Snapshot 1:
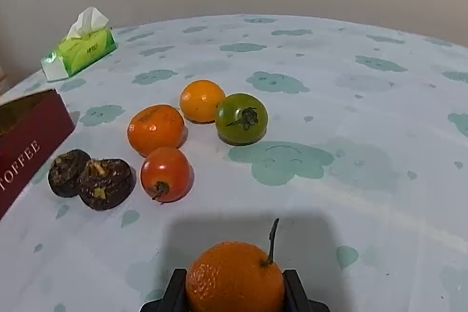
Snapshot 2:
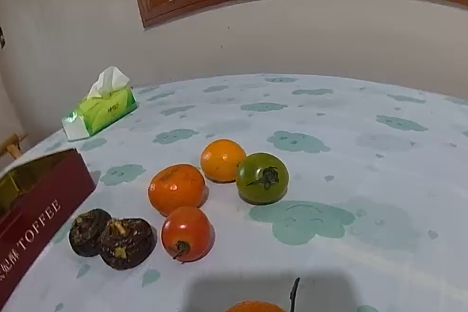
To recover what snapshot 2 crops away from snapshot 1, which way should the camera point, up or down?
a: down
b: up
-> a
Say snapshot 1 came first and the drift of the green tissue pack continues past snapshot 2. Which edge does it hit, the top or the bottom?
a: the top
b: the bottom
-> b
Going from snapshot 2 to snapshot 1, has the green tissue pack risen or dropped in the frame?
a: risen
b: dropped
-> a
